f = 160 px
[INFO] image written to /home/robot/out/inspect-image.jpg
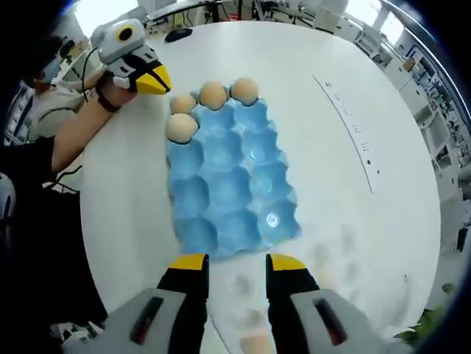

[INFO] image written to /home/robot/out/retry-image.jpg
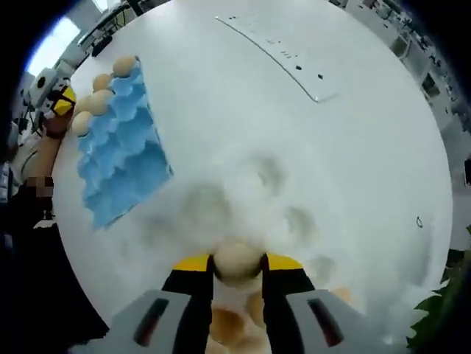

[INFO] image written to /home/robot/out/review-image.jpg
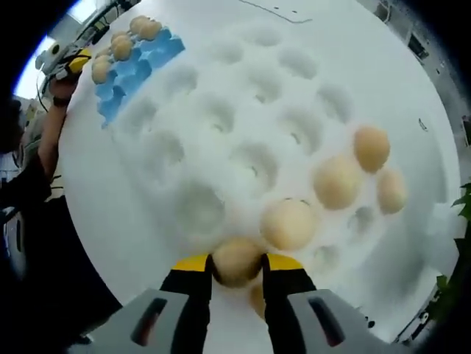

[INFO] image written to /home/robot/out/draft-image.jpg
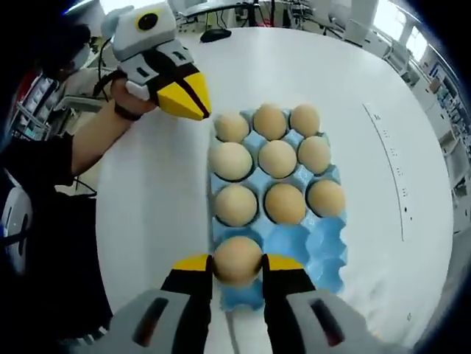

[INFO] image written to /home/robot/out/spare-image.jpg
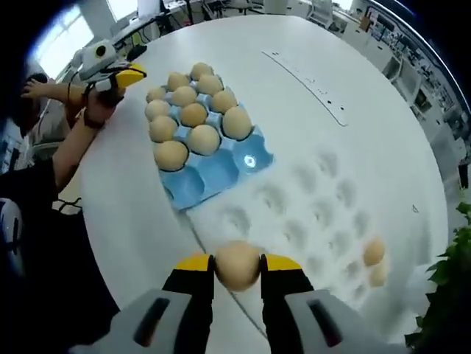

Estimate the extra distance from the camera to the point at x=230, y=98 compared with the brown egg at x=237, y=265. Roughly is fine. 11 cm
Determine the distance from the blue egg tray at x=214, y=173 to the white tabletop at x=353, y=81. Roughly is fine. 49 cm
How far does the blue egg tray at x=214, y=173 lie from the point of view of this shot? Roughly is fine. 20 cm
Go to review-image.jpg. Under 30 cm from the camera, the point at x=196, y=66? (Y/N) Y
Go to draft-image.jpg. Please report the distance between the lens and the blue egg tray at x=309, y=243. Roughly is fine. 14 cm
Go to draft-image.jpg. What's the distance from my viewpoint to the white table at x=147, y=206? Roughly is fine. 19 cm
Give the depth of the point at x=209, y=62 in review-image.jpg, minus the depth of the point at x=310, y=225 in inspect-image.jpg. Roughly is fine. -8 cm
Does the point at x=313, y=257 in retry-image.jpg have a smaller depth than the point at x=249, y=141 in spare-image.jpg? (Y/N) Y
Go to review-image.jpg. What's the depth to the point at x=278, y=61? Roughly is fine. 12 cm
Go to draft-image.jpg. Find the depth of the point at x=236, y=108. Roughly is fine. 23 cm
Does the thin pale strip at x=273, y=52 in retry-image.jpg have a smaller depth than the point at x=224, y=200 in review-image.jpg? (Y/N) N
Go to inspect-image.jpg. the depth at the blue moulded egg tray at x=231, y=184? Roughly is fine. 19 cm
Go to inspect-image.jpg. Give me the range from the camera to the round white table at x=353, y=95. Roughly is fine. 27 cm
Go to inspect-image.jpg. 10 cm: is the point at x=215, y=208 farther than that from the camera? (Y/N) Y
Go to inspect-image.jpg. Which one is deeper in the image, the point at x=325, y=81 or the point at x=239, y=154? the point at x=325, y=81
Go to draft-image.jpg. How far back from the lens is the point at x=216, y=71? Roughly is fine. 27 cm
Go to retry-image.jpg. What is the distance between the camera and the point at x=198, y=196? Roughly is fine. 13 cm
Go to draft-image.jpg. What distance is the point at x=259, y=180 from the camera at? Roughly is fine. 15 cm
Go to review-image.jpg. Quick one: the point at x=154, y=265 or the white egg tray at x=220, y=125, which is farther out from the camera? the point at x=154, y=265
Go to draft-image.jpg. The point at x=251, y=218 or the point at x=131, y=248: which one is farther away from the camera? the point at x=131, y=248
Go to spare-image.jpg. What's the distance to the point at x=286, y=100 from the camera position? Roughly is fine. 26 cm
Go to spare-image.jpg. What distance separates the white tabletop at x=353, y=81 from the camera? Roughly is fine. 29 cm
